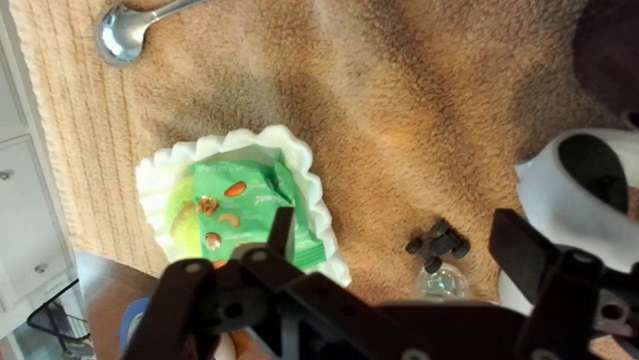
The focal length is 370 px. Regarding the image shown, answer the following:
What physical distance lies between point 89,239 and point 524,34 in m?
0.43

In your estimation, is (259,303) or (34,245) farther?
(34,245)

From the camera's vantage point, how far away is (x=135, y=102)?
0.29 metres

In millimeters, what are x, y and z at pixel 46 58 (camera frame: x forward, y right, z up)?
(300, -226, 100)

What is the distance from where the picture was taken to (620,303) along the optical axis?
0.364ft

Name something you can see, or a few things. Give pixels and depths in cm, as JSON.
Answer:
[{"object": "small black toy", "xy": [439, 245], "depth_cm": 24.2}, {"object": "cup", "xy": [442, 283], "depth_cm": 24.7}]

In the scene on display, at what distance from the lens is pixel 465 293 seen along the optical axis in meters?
0.26

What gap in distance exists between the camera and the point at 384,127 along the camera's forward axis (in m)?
0.23

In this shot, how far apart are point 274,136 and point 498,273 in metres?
0.17

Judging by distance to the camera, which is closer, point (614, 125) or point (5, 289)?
point (614, 125)

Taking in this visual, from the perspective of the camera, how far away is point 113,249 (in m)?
0.38

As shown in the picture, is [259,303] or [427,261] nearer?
[259,303]

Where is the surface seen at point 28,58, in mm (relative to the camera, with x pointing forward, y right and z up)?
(307, -246, 102)

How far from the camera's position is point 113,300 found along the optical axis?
43.1 centimetres

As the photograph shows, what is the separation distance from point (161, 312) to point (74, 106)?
300 millimetres

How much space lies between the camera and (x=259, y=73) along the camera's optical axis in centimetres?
24.0

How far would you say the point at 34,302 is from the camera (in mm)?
1651

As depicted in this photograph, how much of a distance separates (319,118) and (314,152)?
0.02 meters
